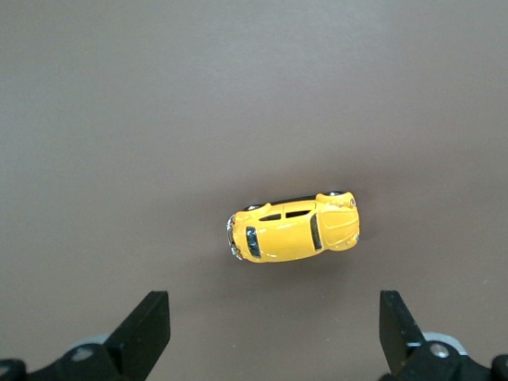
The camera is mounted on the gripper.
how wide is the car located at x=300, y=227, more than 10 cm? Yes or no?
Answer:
No.
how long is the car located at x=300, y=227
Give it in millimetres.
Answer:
110 mm.
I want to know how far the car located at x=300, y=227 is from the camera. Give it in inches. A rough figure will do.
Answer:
11 in.
